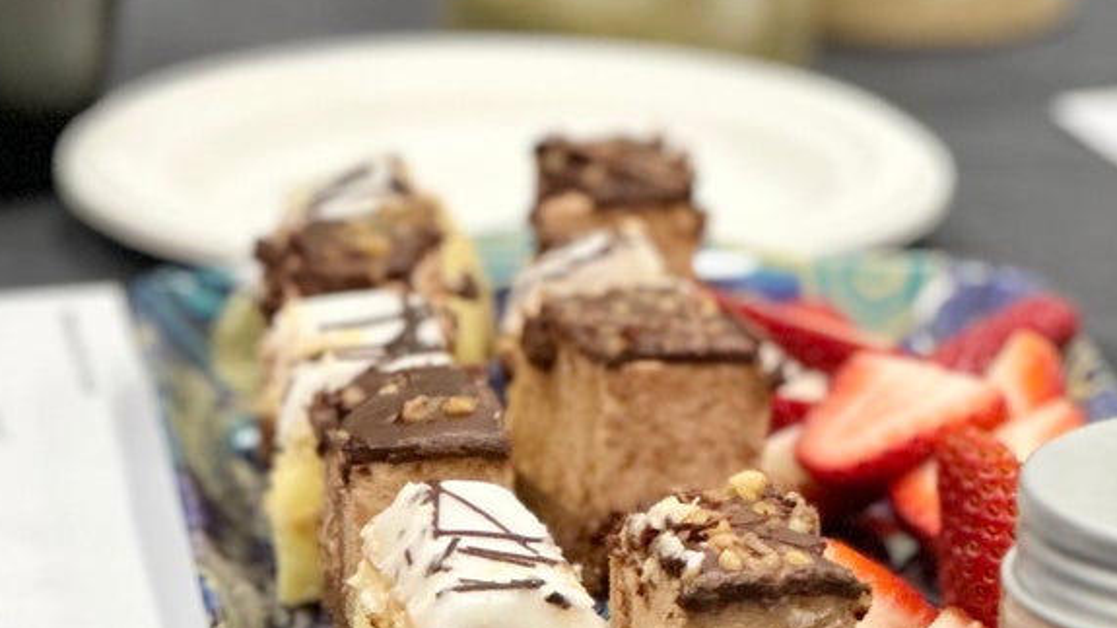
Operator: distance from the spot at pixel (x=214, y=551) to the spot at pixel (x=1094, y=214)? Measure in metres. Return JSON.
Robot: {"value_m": 0.3}
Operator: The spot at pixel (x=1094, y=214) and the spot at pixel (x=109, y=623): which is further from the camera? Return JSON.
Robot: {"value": "spot at pixel (x=1094, y=214)"}
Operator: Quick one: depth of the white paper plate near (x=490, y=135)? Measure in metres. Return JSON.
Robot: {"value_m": 1.4}
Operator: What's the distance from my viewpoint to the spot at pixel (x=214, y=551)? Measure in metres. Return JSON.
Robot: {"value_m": 1.1}
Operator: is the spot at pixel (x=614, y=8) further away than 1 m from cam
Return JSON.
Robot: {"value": true}
